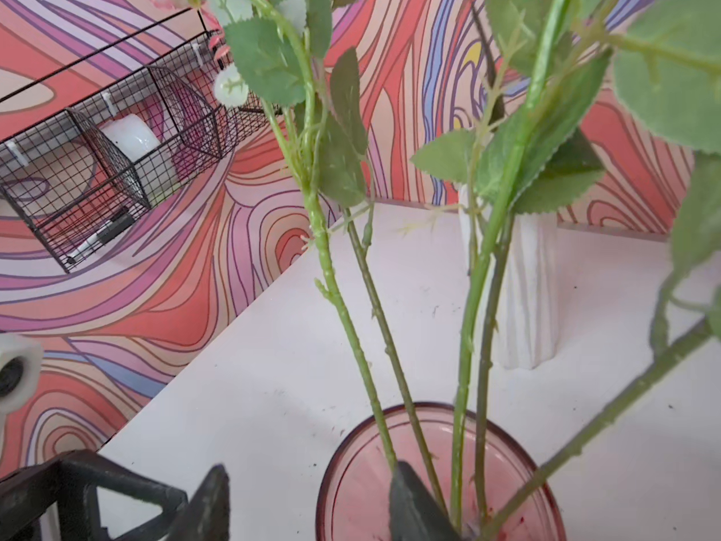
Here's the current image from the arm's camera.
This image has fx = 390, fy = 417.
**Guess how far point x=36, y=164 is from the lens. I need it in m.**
0.433 meters

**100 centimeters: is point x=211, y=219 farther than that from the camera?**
No

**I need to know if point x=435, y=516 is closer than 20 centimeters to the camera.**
Yes

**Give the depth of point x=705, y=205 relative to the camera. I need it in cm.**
10.5 centimeters

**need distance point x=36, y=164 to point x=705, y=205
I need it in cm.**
60.5 centimeters

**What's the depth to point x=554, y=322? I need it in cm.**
43.3 centimeters

